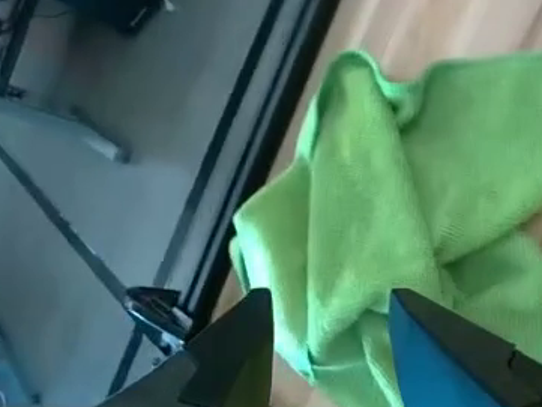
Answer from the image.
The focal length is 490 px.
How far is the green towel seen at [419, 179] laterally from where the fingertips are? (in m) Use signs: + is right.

0.058

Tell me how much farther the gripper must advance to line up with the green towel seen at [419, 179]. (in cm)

15.3

